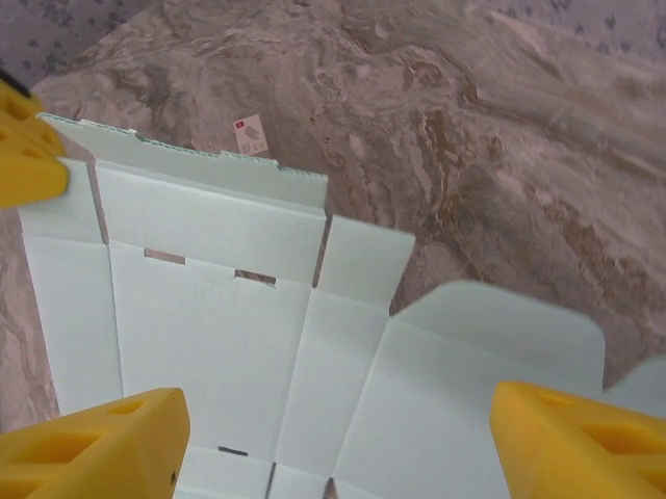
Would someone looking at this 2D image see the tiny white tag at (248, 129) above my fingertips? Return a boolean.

True

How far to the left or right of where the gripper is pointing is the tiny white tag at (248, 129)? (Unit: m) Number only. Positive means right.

-0.093

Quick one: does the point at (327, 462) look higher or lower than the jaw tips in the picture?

Lower

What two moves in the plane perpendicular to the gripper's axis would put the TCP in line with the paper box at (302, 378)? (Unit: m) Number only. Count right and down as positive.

-0.018, 0.089

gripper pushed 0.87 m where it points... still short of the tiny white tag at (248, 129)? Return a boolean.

False

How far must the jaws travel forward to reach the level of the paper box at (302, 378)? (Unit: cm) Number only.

10.4

